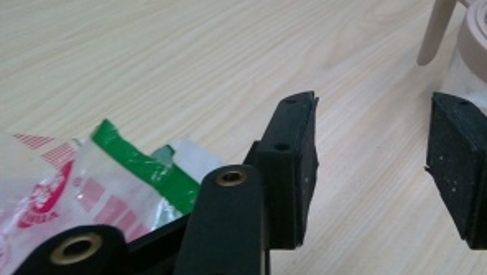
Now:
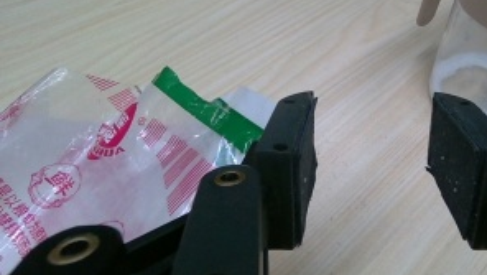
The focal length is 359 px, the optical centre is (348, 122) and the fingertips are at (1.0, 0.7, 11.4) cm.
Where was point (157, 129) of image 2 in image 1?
[94, 190]
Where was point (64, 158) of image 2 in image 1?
out of view
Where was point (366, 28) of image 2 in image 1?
[328, 53]
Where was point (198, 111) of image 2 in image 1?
[138, 168]
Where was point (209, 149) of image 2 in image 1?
[149, 212]
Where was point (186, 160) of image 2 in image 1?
[125, 224]
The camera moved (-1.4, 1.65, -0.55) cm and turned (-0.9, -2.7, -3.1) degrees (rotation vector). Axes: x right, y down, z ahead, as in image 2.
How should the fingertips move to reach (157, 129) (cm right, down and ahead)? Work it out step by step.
In image 1: (94, 190)
Lens distortion: small
With the camera's turn undone = (94, 190) rotated by (0.9, 2.7, 3.1) degrees = (116, 169)
Parallax in x = 116 - 157 = -41 px
Pixels from centre = 116 - 348 = -232 px
Depth = (focal length * move right - pixels from centre * move ahead) / parallax = (359 * (-1.4) - (-232) * (-0.55)) / (-41) = (-502.6 - 127.6) / (-41) = -630.2 / (-41) = 15.4 cm
Right of the camera = (x - centre x) * depth / focal length = (157 - 348) * 15.4 / 359 = -8.2 cm
Down from the camera = (y - centre y) * depth / focal length = (129 - 122) * 15.4 / 359 = 0.3 cm
Offset = (right, down, depth) - fingertips = (-8.2, 0.3, 15.4) - (1.0, 0.7, 11.4) = (-9.2, -0.4, 4.0) cm
Would closing now pinch that exact spot? no
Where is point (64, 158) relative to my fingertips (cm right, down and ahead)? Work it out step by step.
In image 1: out of view, so can't triangulate
Estimated depth: about 15.3 cm
Right of the camera: about -12.3 cm
Down from the camera: about 1.6 cm
Offset = (right, down, depth) - fingertips = (-12.3, 1.6, 15.3) - (1.0, 0.7, 11.4) = (-13.3, 0.9, 3.9) cm
Would closing now pinch that exact spot? no
